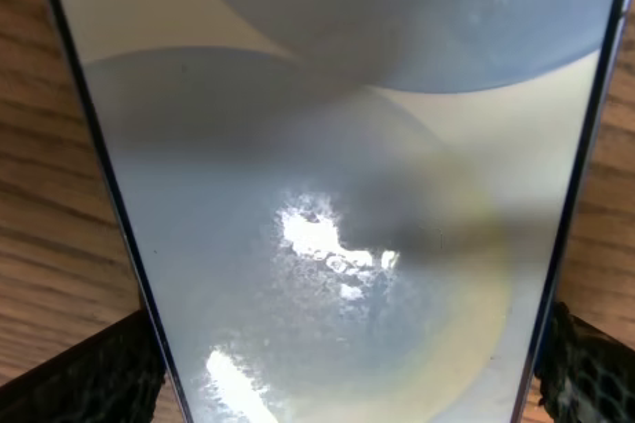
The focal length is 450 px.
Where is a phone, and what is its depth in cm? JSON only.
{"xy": [345, 77], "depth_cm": 5.9}
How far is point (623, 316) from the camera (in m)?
0.097
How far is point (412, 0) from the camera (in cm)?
5.5
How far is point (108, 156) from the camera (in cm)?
6.6
